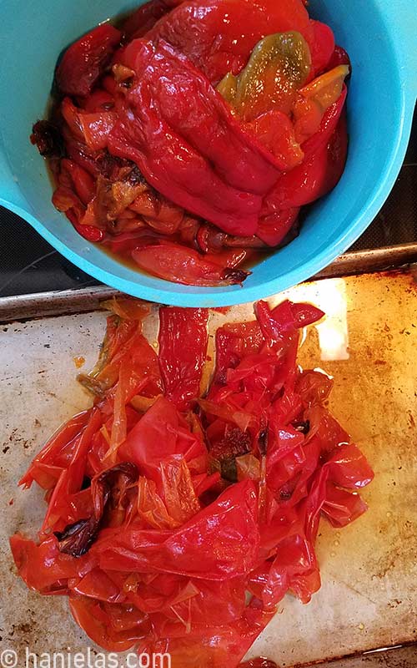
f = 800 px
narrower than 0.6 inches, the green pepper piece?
No.
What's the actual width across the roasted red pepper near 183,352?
About 1.5 inches.
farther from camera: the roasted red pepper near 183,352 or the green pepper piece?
The roasted red pepper.
